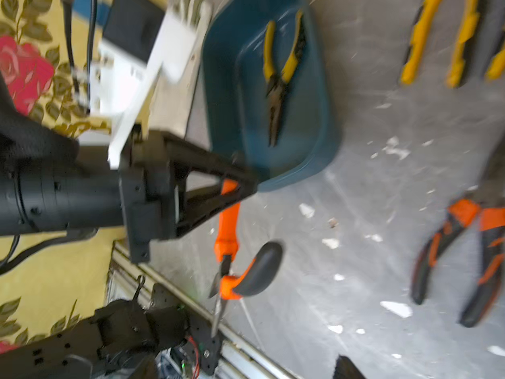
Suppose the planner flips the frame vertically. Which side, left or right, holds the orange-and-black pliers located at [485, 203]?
Right.

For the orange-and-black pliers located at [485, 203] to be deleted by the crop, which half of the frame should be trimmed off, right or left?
Right.

